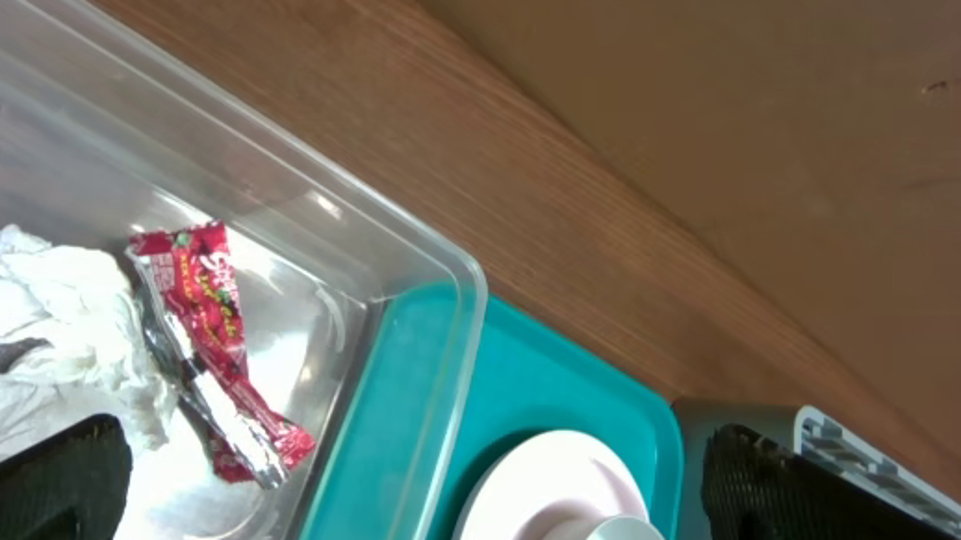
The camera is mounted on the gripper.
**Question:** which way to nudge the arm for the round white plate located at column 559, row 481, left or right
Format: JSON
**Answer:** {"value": "right"}

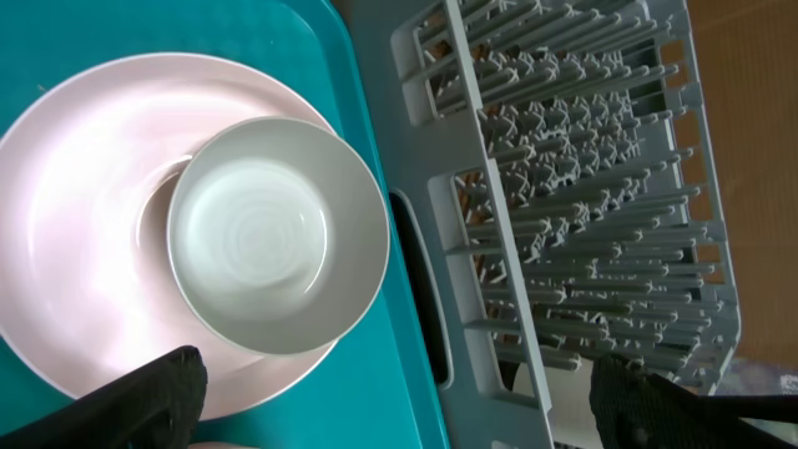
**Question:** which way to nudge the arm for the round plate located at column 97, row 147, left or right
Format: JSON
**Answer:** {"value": "left"}

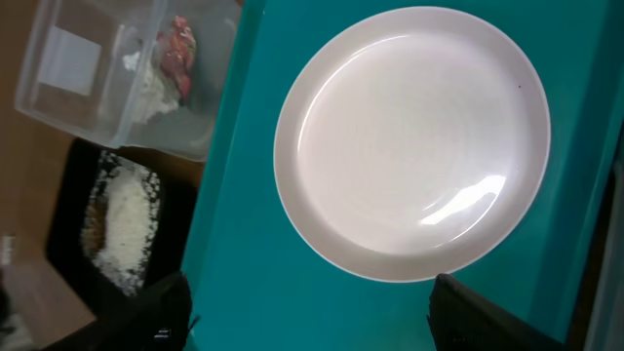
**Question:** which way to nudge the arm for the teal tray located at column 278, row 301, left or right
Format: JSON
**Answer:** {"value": "left"}

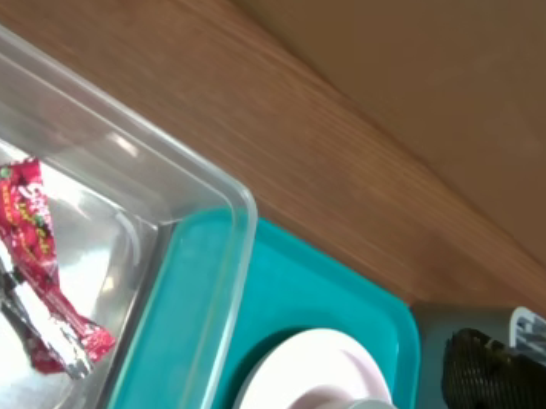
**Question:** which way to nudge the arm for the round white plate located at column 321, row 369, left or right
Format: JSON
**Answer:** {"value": "right"}

